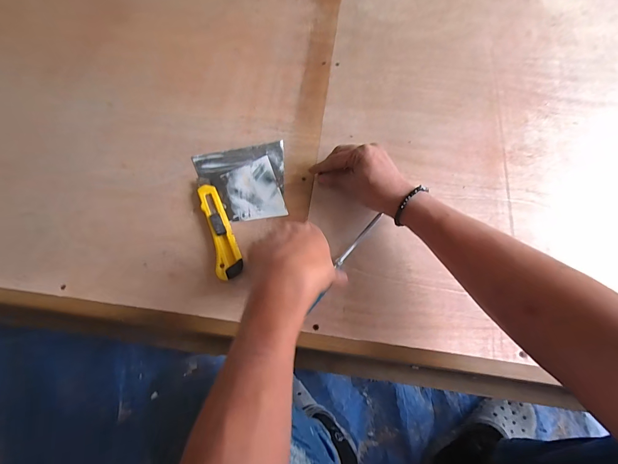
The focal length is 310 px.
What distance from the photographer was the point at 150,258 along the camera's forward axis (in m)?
0.43

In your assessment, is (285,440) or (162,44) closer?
(285,440)

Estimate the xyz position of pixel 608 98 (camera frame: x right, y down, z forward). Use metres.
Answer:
(0.527, -0.235, 0.547)

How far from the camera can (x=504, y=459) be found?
541 mm

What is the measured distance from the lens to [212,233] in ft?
1.44

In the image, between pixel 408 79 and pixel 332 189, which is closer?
pixel 332 189

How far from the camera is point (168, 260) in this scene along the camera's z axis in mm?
434

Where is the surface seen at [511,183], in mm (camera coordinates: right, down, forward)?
(318, -75, 486)

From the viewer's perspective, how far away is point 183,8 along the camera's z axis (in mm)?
600

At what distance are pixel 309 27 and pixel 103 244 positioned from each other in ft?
1.76

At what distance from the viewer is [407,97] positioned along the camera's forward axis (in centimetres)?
54.5

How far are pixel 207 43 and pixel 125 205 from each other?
0.34m

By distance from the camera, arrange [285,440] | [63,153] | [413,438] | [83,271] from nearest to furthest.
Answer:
[285,440]
[83,271]
[63,153]
[413,438]

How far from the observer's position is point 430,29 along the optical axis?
0.61 meters

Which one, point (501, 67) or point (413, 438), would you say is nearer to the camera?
point (501, 67)

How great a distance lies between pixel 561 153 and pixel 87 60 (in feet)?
2.66

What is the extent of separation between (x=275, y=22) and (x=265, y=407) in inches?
25.87

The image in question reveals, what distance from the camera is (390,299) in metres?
0.42

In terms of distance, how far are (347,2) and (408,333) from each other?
64.3 cm

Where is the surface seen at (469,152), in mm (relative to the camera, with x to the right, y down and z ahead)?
(263, -129, 508)

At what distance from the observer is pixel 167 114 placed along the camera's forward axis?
1.736 feet

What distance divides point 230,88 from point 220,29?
144 mm

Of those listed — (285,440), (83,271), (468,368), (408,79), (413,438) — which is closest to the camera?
(285,440)
